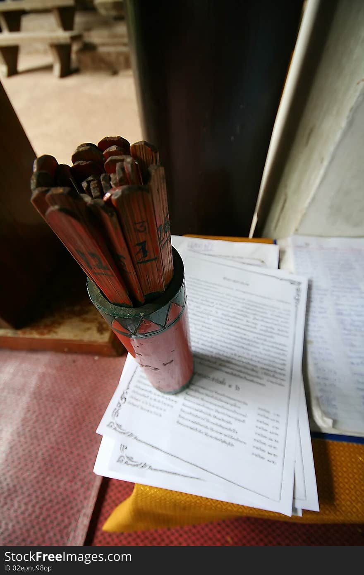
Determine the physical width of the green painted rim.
About 7.1 cm.
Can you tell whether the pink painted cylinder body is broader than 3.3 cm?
Yep.
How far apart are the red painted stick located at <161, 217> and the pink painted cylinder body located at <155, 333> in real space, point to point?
About 9.8 cm.
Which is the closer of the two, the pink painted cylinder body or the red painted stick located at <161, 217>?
The red painted stick.
